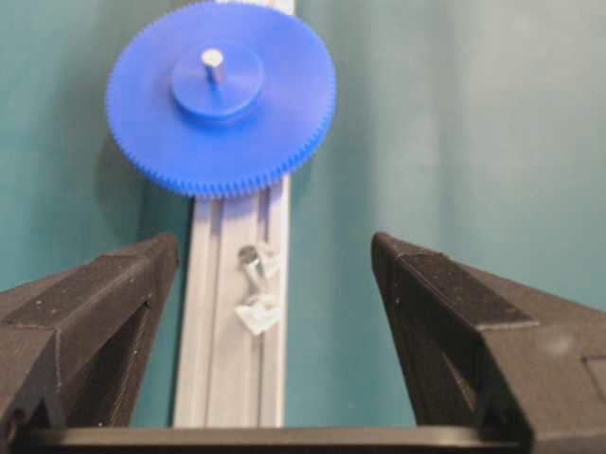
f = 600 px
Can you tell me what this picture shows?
A blue gear sits over a pale metal rail on a greenish surface, with two dark gripper fingers in the foreground.
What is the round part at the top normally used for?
Passing on turning motion
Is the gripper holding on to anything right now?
No, its fingers are open and nothing is between them.
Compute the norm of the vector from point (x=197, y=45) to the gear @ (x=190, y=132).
About 0.07 m apart.
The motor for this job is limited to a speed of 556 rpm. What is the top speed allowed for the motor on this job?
556 rpm
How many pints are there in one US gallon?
8 pints
